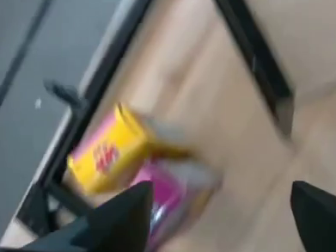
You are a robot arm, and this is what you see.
(1) Please find the distance between the yellow box near (106,152) and the gripper's fingertips. Report lengths in centimetres.
Solution: 14.9 cm
(2) distance left right from fingers to the pink box near (176,191)? Report lengths in centimetres.
Solution: left by 2.9 cm
(3) Forward gap along the gripper's pointing direction between gripper tips and the pink box near (176,191)? Report lengths in centimetres.
Solution: 9.4 cm
